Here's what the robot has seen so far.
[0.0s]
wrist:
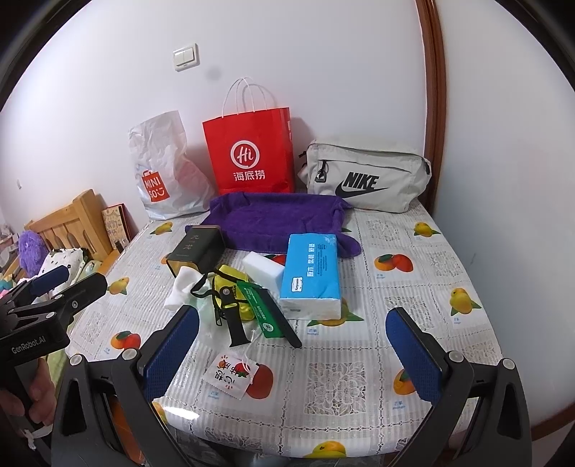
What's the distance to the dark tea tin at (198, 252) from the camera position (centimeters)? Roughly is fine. Approx. 40 centimeters.
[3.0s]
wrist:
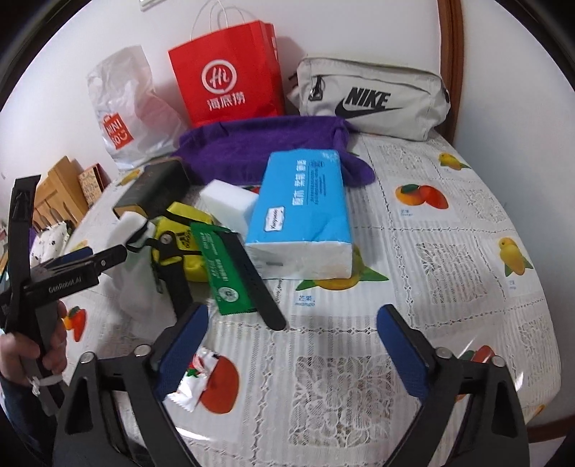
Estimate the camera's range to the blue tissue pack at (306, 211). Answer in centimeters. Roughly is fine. Approx. 19 centimeters.
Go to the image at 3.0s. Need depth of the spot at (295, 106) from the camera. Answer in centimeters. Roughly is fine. Approx. 46 centimeters.
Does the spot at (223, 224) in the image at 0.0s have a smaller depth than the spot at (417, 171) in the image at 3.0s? Nope.
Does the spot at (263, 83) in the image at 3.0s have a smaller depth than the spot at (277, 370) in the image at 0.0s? Nope.
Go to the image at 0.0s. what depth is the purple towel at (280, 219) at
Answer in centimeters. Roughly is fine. Approx. 57 centimeters.
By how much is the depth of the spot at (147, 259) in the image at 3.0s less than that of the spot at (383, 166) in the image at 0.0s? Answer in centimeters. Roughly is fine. 34 centimeters.
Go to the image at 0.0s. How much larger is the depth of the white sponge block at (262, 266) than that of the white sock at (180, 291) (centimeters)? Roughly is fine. Approx. 5 centimeters.
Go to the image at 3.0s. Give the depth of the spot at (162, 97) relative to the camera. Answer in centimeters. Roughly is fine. Approx. 47 centimeters.
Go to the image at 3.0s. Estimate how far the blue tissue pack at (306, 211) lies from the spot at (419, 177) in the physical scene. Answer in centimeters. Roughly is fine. Approx. 24 centimeters.
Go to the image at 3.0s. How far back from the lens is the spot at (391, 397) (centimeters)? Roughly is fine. Approx. 13 centimeters.
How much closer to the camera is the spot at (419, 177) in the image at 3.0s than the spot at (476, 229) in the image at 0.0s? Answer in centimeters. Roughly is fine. 17 centimeters.
